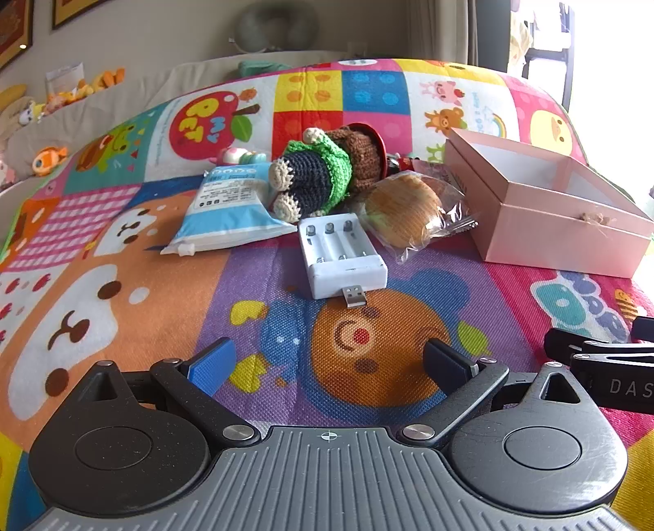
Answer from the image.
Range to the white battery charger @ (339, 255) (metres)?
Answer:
0.205
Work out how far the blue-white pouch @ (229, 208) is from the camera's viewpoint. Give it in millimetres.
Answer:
211
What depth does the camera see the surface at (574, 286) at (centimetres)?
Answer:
19.4
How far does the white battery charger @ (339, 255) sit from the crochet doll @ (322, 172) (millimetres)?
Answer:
66
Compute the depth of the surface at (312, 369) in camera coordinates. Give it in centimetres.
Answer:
14.7
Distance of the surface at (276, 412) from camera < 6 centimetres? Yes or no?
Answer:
no
